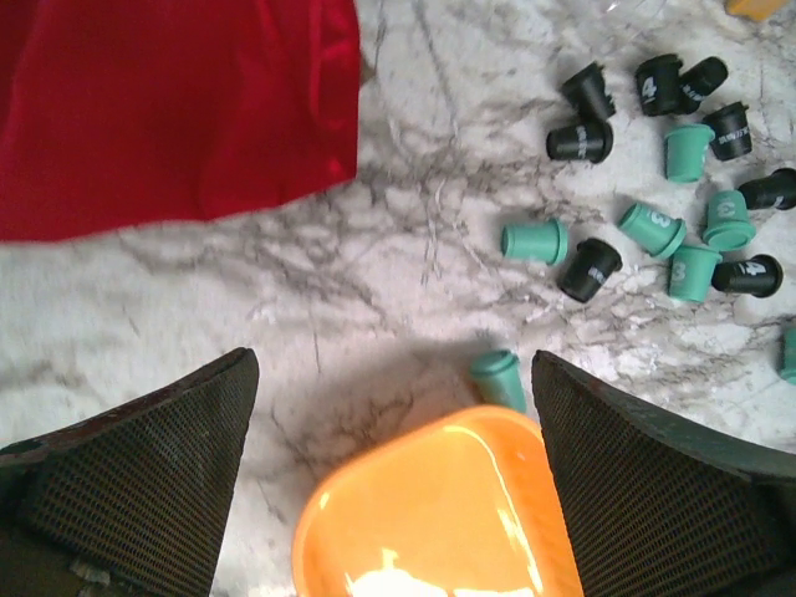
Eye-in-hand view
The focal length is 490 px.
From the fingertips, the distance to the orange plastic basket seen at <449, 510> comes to 22.5 centimetres.
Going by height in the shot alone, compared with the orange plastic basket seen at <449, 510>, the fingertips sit higher.
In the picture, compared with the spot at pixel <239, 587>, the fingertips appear higher.
